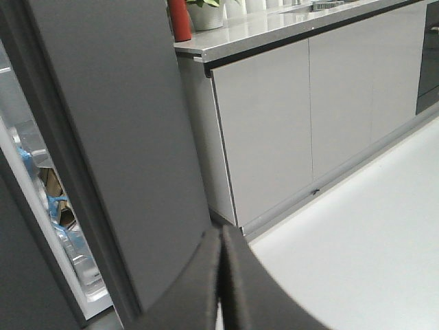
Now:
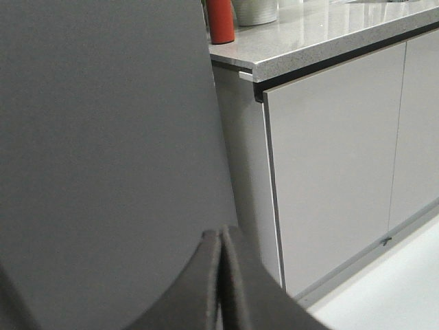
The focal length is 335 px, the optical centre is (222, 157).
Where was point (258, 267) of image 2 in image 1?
on the gripper
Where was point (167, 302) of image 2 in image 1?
on the gripper
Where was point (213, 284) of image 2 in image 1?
on the gripper
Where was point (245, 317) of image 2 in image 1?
on the gripper
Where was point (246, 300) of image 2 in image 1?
on the gripper
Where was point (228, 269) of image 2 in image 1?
on the gripper
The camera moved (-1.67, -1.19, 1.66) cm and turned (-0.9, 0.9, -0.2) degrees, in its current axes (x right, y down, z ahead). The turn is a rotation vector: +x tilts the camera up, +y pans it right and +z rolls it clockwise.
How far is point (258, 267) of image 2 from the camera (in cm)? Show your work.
Match in image 1: it moves with the camera, so can't triangulate
Estimated depth: about 8.6 cm
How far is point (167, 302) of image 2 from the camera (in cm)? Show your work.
Match in image 1: it moves with the camera, so can't triangulate
Estimated depth: about 7.2 cm
